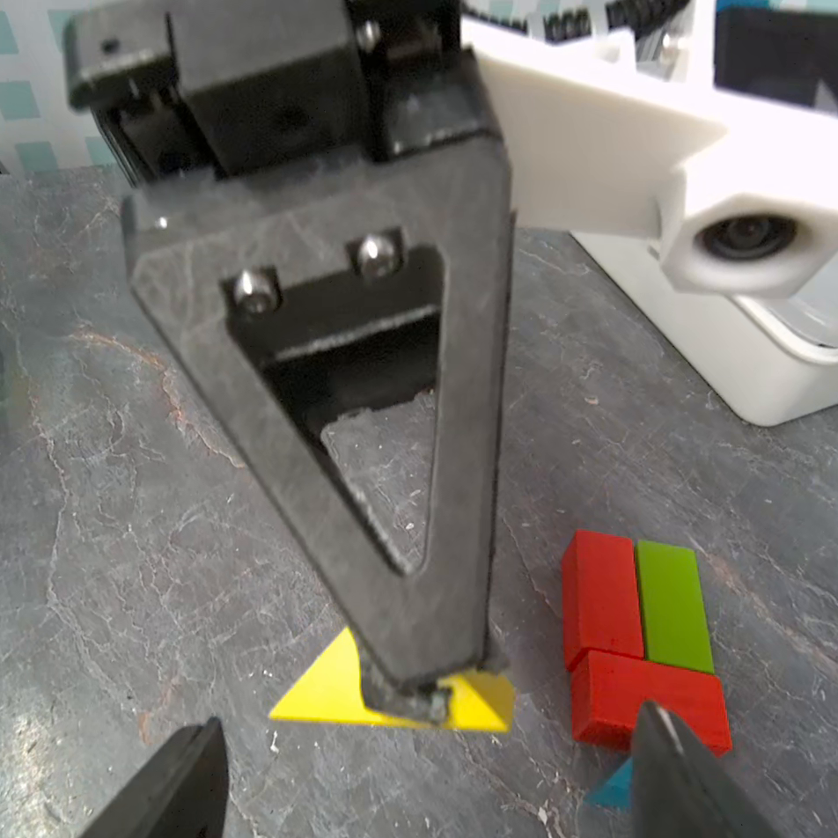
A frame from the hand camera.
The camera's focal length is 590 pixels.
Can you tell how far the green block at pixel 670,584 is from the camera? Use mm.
294 millimetres

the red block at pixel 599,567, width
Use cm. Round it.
4 centimetres

